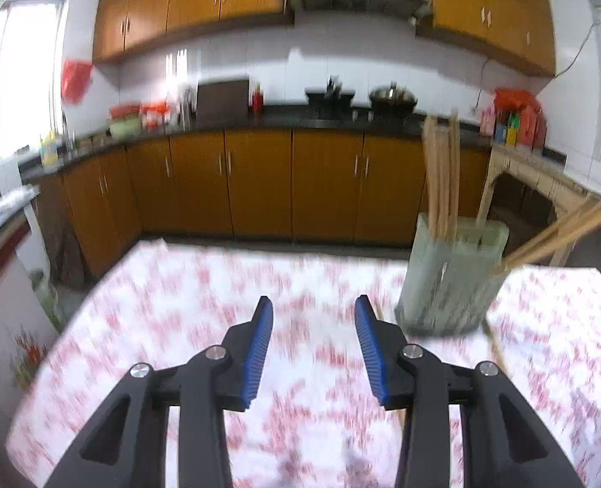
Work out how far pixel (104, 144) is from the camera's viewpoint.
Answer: I'd estimate 126.8cm.
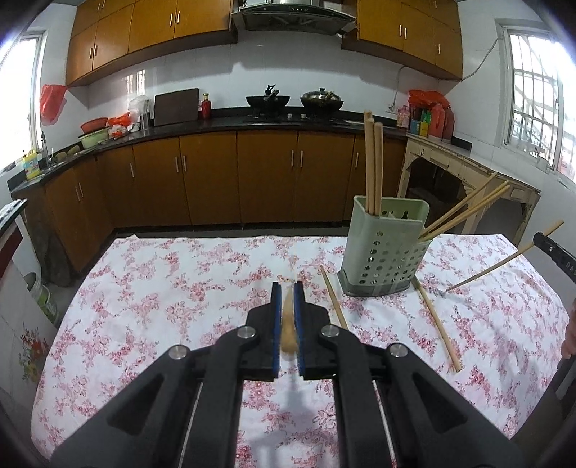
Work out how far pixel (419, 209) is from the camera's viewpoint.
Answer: I'd estimate 31.1cm.
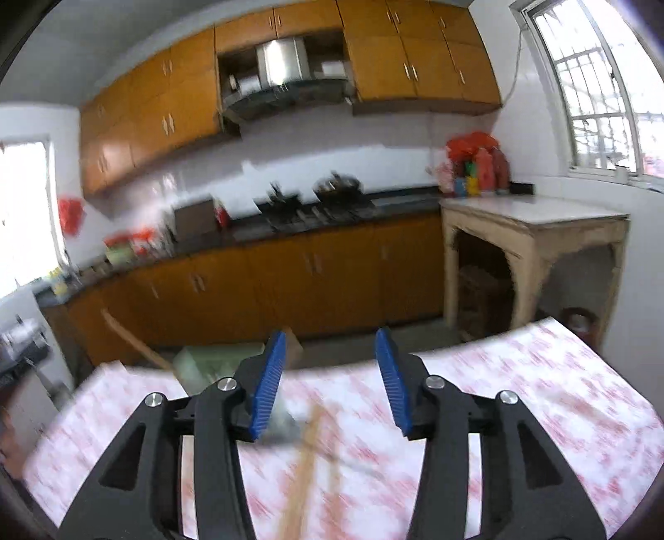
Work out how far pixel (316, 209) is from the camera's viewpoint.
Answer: I'd estimate 167.2cm.
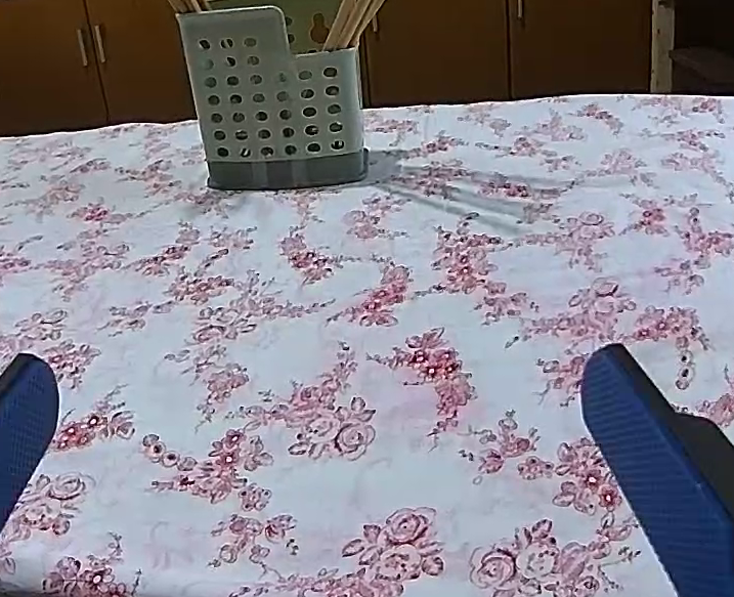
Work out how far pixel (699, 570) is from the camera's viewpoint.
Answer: I'd estimate 7.4cm.
